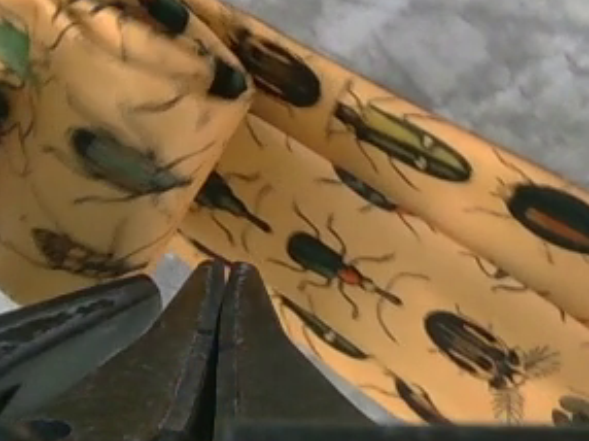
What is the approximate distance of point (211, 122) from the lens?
15.0 centimetres

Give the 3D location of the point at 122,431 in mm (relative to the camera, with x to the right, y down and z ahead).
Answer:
(-16, 19, 74)

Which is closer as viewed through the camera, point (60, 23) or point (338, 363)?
point (60, 23)

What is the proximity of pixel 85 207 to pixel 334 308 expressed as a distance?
0.217ft

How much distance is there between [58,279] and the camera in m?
0.15

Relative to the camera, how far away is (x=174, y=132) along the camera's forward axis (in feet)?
0.48

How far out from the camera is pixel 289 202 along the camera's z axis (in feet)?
0.61

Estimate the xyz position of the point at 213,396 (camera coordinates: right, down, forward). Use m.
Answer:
(-0.009, 0.019, 0.089)

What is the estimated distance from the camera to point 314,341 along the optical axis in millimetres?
198

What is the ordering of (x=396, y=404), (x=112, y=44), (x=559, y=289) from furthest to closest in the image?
1. (x=396, y=404)
2. (x=559, y=289)
3. (x=112, y=44)

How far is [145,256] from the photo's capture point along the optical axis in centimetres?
16.3

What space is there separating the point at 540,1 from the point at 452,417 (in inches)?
3.63

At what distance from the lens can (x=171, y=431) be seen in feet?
0.24

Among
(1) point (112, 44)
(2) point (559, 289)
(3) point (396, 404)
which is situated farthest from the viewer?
(3) point (396, 404)

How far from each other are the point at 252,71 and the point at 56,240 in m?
0.06

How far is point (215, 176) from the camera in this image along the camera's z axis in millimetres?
191

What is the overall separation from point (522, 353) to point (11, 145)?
0.11 m

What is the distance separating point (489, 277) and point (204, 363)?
92mm

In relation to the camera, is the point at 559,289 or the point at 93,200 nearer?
the point at 93,200

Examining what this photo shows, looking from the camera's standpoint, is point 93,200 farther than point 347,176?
No

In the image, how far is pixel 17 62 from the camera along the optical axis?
15.7 cm

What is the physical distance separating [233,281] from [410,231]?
5.7 cm

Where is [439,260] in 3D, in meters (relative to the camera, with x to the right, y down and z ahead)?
(0.031, 0.008, 0.175)
